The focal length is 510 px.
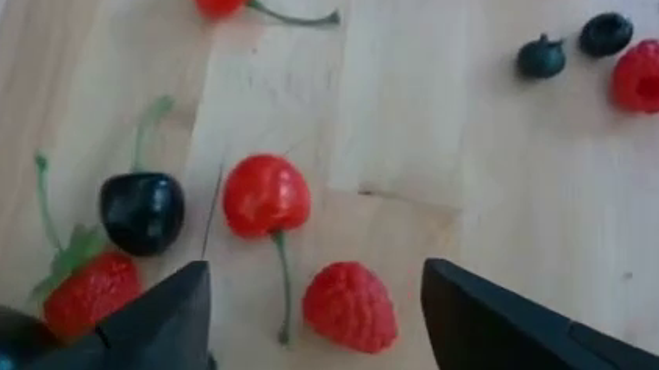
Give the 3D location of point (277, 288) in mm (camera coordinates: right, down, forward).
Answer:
(-16, 31, 152)

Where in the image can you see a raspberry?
[349,306]

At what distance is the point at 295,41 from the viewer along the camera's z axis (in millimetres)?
180

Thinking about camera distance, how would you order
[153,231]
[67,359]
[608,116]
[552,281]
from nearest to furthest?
[67,359] → [153,231] → [552,281] → [608,116]

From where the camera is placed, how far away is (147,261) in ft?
0.491

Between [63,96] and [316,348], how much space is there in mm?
116

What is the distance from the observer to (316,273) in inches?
6.10

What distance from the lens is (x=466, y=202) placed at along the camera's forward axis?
168 millimetres

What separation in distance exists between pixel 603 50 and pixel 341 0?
93 mm

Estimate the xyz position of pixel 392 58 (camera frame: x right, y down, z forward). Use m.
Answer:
(0.021, -0.044, 0.182)

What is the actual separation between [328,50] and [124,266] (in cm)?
9.9

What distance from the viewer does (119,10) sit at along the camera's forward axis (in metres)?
0.176

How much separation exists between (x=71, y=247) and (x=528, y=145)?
0.149 meters

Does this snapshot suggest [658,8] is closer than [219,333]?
No

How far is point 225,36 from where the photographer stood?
0.583ft

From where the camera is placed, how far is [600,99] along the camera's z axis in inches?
7.32

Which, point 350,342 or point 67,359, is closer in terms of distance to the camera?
point 67,359

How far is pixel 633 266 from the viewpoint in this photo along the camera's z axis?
16.8 cm
